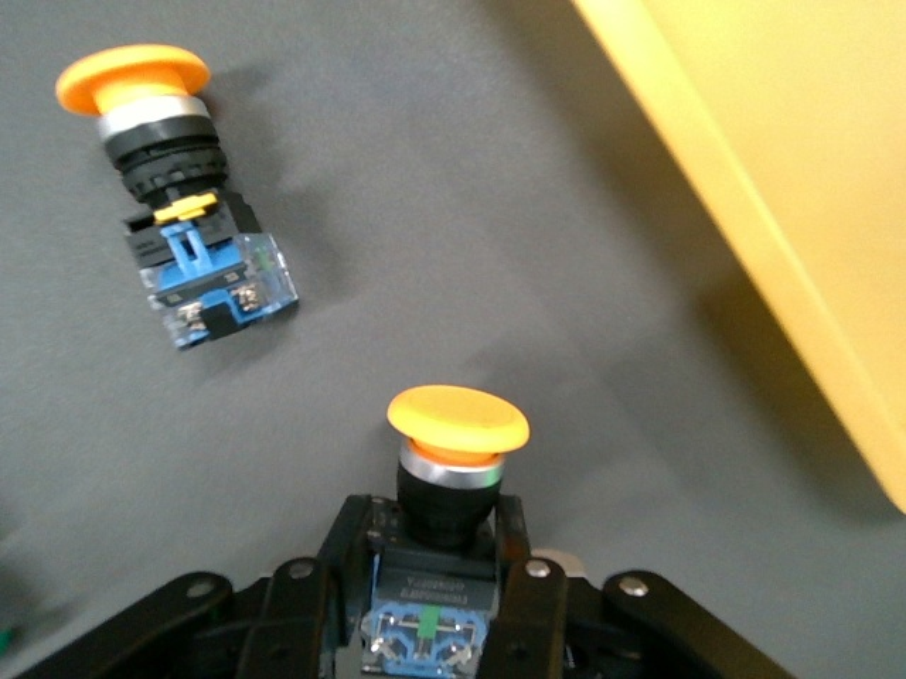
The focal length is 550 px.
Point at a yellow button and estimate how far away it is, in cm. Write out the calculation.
Position in the image: (442, 416)
Opposite edges: (388, 414), (529, 424)
Size in the image = √((529 − 388)² + (424 − 414)²) = 141 px
Physical size ≈ 3.9 cm
Depth = focal length × physical size / size in the image = 550 × 3.9 / 141 = 15.2 cm
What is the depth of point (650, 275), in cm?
19.4
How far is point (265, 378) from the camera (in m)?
0.190
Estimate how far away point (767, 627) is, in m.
0.227
